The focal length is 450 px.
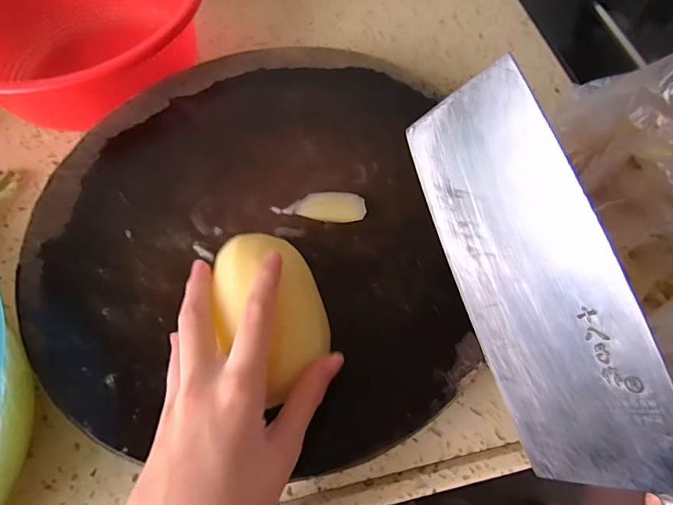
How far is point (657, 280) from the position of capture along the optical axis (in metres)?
0.296

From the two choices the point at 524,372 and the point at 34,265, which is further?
the point at 34,265

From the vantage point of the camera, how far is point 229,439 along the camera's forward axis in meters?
0.195

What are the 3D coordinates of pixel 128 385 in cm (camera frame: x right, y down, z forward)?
(-11.6, 7.5, 26.4)

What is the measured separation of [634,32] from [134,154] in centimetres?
45.5

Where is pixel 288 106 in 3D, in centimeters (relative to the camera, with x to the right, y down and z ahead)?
(-3.8, -11.9, 36.7)

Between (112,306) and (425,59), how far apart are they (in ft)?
1.176

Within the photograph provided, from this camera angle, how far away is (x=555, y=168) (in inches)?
7.47

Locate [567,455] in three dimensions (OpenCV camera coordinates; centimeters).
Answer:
(12.3, 10.8, 22.7)

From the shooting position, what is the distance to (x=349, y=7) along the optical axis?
494 millimetres

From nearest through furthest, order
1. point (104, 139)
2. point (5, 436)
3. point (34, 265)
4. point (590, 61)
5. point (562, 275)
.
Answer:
point (562, 275) → point (5, 436) → point (34, 265) → point (104, 139) → point (590, 61)

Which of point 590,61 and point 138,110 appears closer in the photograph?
point 138,110

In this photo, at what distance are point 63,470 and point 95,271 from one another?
4.74 inches

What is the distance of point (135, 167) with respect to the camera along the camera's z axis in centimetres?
34.6

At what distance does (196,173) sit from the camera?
1.119 ft

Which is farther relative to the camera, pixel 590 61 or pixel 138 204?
pixel 590 61

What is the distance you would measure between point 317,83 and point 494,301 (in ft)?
0.793

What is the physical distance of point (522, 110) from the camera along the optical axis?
7.65 inches

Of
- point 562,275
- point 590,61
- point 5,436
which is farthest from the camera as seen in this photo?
point 590,61

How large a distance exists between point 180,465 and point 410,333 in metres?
0.138

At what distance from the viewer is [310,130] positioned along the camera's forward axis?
355 mm

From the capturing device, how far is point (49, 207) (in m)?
0.331

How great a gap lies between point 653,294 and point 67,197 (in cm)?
41.8
